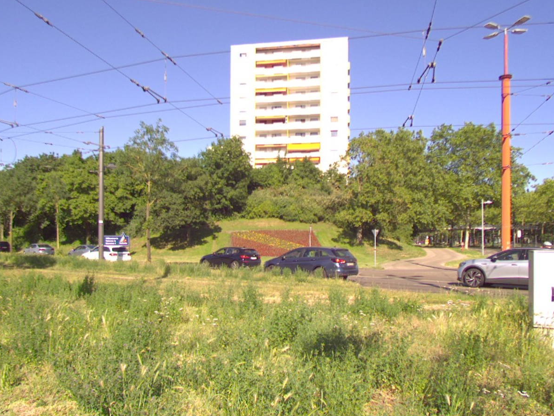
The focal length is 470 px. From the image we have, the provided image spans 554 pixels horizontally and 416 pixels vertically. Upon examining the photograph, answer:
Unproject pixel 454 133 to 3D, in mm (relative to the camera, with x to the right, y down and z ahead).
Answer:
(27930, -11280, 75312)

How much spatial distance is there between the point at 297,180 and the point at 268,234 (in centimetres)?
1626

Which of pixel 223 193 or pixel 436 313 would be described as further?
pixel 223 193

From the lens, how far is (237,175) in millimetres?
52938

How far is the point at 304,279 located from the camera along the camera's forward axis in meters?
17.5

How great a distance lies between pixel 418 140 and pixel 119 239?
5236 cm

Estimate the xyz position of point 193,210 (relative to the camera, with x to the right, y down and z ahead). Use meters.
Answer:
(-7.88, 0.28, 43.50)

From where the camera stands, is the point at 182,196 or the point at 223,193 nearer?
the point at 182,196

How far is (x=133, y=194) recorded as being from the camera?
184 feet

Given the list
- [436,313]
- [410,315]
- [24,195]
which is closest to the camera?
[410,315]

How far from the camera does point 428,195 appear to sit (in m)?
70.4

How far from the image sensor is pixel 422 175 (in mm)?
69806

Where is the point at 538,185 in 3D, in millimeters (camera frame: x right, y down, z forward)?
(43585, -3530, 79919)

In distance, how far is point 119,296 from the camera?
31.2 feet

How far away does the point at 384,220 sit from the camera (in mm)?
45560

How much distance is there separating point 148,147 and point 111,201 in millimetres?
29809

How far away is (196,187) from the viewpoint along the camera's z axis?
43685mm

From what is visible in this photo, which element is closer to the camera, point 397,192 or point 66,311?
point 66,311

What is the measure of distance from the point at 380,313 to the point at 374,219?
154ft

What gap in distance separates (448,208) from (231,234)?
37.1 metres

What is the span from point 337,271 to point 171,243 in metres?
33.5

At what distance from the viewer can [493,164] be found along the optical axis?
70359 mm

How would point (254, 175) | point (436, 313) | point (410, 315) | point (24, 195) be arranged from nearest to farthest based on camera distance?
point (410, 315), point (436, 313), point (24, 195), point (254, 175)
